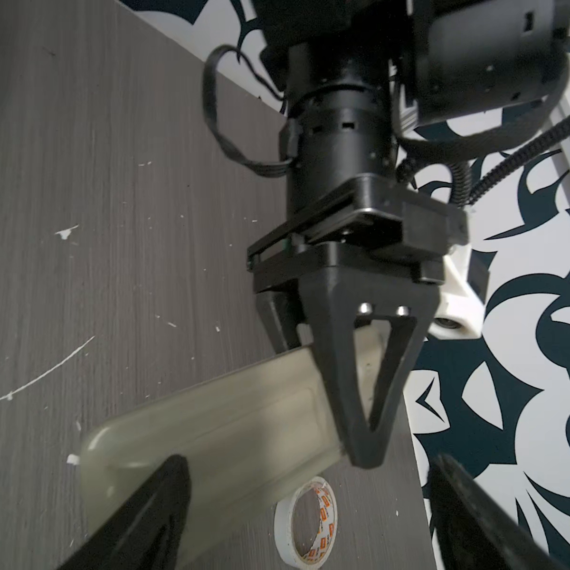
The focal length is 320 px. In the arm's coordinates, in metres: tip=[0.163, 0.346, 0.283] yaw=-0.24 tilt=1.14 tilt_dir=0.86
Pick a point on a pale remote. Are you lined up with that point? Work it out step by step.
Pale remote: at (221, 419)
Spot straight below the gripper: (253, 471)
Gap right in the picture ≈ -0.014 m
Gap up in the picture ≈ 0.015 m
Picture right, in the arm's axes = (cos(yaw), sin(yaw)) = (cos(-0.24), sin(-0.24)) = (0.971, -0.238)
Picture up, in the arm's axes = (-sin(yaw), cos(yaw)) = (0.238, 0.971)
Move = gap right · picture right + gap up · picture up = -0.014 · (0.971, -0.238) + 0.015 · (0.238, 0.971) = (-0.010, 0.018) m
Goal = tip + move = (0.163, 0.346) + (-0.010, 0.018) = (0.153, 0.364) m
Distance to move = √((-0.010)² + 0.018²) = 0.021 m
Lined up (within 0.02 m)? 0.021 ≥ 0.02, so no
